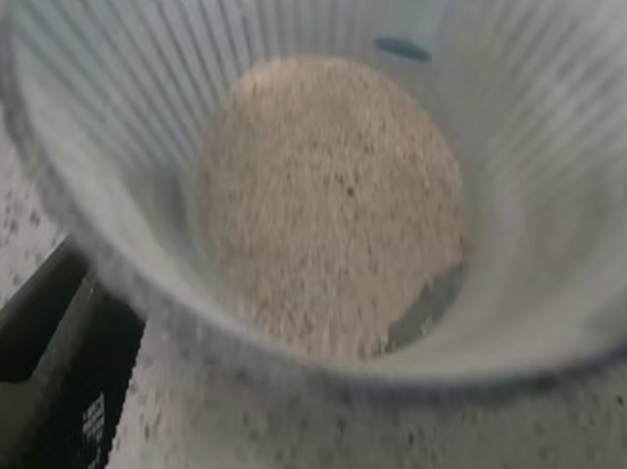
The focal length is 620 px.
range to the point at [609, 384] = 157 mm.
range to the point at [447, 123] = 169 mm.
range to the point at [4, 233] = 164 mm.
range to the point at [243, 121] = 172 mm.
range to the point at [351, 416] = 153 mm.
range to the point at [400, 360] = 150 mm.
